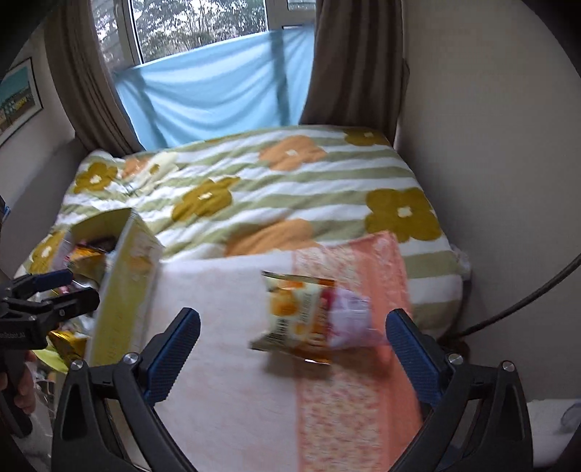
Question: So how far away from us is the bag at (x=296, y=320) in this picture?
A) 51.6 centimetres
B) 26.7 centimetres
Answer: B

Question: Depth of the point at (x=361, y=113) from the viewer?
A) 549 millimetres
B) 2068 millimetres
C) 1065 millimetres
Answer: C

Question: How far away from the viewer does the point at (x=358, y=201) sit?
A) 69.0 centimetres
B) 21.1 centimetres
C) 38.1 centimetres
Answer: A

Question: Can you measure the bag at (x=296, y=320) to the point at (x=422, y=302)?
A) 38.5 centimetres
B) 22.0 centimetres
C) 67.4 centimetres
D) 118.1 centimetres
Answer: A

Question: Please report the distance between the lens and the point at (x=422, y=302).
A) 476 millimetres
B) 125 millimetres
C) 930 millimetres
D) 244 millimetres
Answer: A

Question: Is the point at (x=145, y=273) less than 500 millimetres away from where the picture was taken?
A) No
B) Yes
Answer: B

